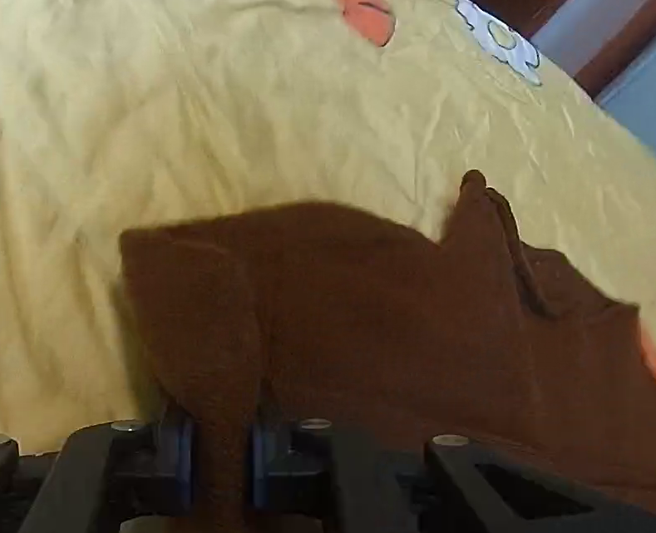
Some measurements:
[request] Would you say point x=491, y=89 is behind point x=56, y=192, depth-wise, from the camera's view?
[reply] Yes
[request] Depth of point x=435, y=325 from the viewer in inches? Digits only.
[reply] 8.9
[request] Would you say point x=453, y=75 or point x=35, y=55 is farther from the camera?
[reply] point x=453, y=75
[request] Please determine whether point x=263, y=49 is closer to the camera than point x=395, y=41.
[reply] Yes
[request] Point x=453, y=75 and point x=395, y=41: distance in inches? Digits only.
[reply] 2.0
